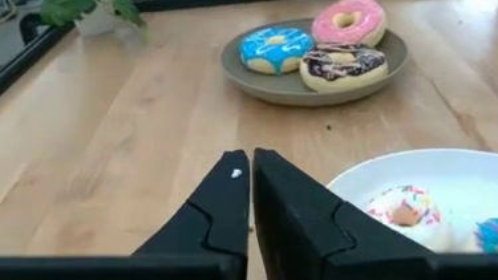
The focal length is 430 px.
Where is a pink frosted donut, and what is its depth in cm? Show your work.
Pixel: (351, 21)
Opposite edges: (315, 19), (385, 22)
Apparent span = sqrt((385 - 315)^2 + (22 - 19)^2) = 70 px
Real span ≈ 8.0 cm
Distance from the camera = focal length * real span / apparent span = 430 * 8.0 / 70 = 49.1 cm
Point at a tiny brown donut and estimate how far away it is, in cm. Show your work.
Pixel: (339, 67)
Opposite edges: (300, 68), (387, 68)
Apparent span = 387 - 300 = 87 px
Real span ≈ 8.3 cm
Distance from the camera = focal length * real span / apparent span = 430 * 8.3 / 87 = 41.0 cm
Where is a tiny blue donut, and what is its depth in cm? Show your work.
Pixel: (274, 48)
Opposite edges: (241, 51), (307, 51)
Apparent span = 307 - 241 = 66 px
Real span ≈ 7.6 cm
Distance from the camera = focal length * real span / apparent span = 430 * 7.6 / 66 = 49.5 cm
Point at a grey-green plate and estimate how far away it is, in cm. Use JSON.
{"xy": [279, 89], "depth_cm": 45.3}
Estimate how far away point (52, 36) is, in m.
0.683
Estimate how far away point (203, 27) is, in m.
0.661
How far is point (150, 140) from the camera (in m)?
0.410
